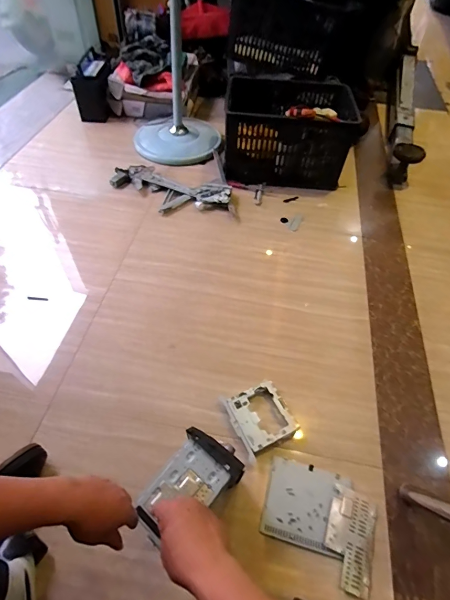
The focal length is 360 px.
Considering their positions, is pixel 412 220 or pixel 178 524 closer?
pixel 178 524

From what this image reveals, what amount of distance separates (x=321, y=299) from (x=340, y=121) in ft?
2.306

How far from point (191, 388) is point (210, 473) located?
31.4 centimetres

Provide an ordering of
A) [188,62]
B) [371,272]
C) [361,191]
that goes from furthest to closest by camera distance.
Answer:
[188,62] > [361,191] > [371,272]

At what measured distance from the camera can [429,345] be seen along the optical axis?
106.8 centimetres

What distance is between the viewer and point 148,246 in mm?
1270

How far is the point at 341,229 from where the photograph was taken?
136.3 cm

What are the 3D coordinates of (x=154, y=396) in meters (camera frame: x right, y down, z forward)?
(-0.177, 0.243, 0.911)

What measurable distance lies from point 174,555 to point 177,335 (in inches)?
25.99

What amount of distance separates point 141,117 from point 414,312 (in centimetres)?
166.6

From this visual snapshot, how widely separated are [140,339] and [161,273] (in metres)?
0.266

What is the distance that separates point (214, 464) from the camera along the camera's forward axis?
2.100ft

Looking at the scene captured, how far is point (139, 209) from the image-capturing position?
1393mm

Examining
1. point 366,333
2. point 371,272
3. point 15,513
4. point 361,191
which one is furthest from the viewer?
point 361,191

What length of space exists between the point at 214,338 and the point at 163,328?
15.0 cm

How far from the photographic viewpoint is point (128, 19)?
2069 millimetres

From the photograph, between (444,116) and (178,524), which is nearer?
(178,524)

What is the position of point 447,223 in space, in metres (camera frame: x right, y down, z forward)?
(0.874, -0.302, 1.418)

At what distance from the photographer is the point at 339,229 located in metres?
1.364

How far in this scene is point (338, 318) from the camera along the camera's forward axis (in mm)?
1099

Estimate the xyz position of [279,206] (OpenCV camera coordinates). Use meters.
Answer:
(0.216, -0.371, 1.437)

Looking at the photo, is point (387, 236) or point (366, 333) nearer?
point (366, 333)

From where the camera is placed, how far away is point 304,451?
843mm
